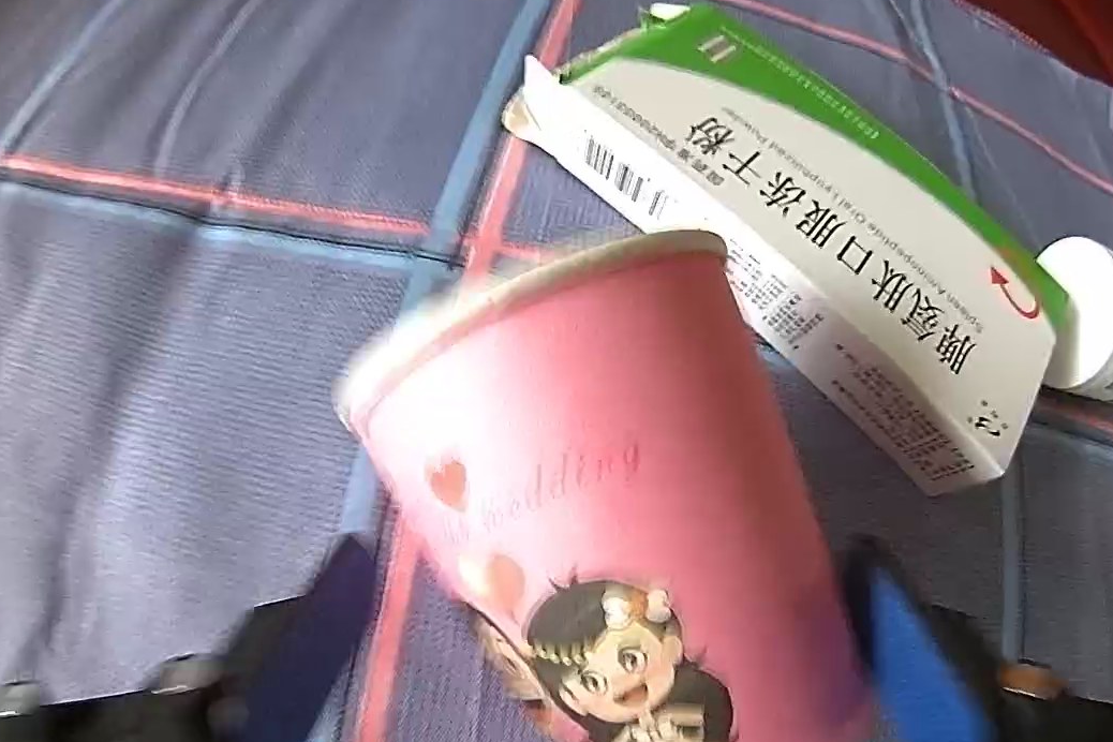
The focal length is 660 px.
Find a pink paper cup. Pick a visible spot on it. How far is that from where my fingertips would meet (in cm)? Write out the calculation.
Where the fingertips would meet: at (602, 545), depth ~ 13.1 cm
Pink paper cup: at (578, 436), depth ~ 8.5 cm
Ahead = object depth - fingertip depth = 8.5 - 13.1 = -4.6 cm
Right of the fingertips ~ -0.3 cm
Down from the fingertips ~ -2.7 cm
Total distance = sqrt(ahead**2 + right**2 + down**2) = sqrt((-4.6)**2 + (-0.3)**2 + (-2.7)**2) = 5.3 cm
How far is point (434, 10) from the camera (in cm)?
19.7
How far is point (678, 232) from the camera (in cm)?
9.3
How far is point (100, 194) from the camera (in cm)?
14.3
